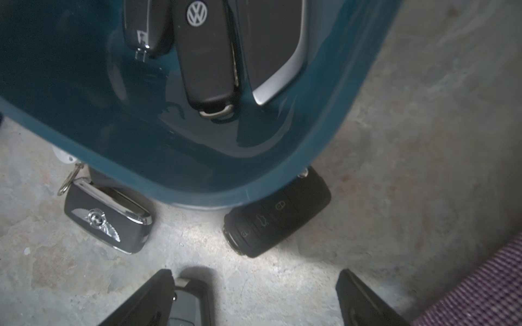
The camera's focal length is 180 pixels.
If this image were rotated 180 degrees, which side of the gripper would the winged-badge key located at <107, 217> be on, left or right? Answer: Right
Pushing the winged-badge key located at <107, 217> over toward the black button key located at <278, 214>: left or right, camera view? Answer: Right
